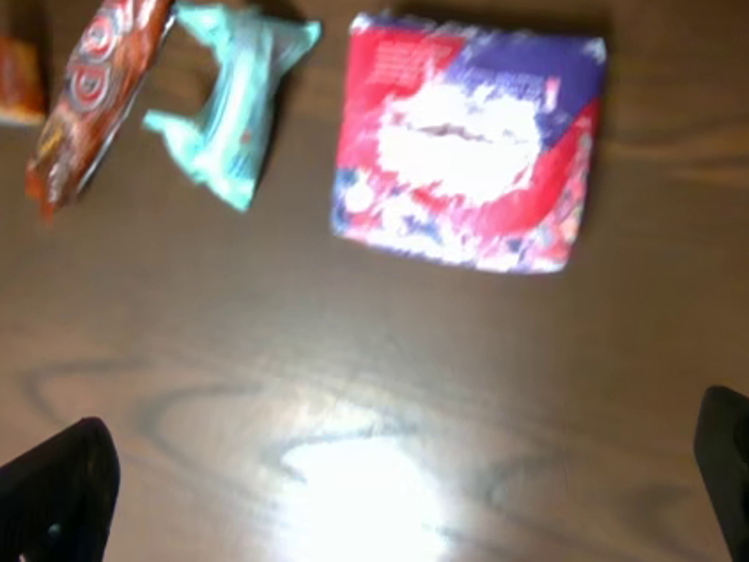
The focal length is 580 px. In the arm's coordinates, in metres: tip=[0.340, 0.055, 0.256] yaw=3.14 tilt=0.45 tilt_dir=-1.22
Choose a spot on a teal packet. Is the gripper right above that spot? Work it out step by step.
Teal packet: pixel (213, 139)
Spot straight below the gripper: (460, 293)
Gap right in the image ~ -0.138 m
Gap up in the image ~ 0.091 m
Image right, in the arm's axes = (cos(yaw), sin(yaw)) = (cos(3.14), sin(3.14)) = (-1.000, 0.002)
Image up, in the arm's axes = (-sin(yaw), cos(yaw)) = (-0.002, -1.000)
Move = gap right * image right + gap up * image up = -0.138 * (-1.000, 0.002) + 0.091 * (-0.002, -1.000) = (0.138, -0.091) m
Target = tip + move = (0.340, 0.055) + (0.138, -0.091) = (0.478, -0.036) m
Length of the move = sqrt(0.138**2 + (-0.091)**2) = 0.165 m
Lined up (within 0.02 m)? 0.165 >= 0.02, so no
